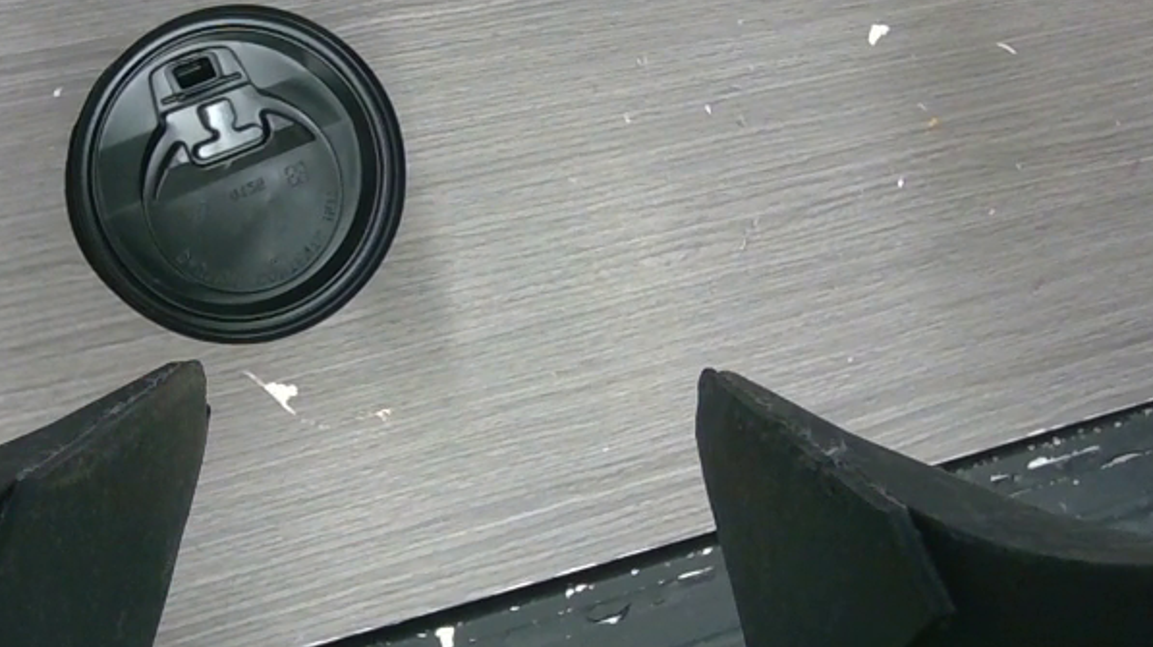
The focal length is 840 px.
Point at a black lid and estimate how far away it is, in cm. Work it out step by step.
Location: (232, 165)
Endpoints: (118, 294), (357, 55)
Size in the image = sqrt((357 - 118)^2 + (294 - 55)^2) = 338 px
Actual size ≈ 9.4 cm
Depth = focal length * actual size / size in the image = 840 * 9.4 / 338 = 23.4 cm
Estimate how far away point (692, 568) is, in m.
0.35
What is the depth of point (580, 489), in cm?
33.5
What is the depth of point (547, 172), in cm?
31.8
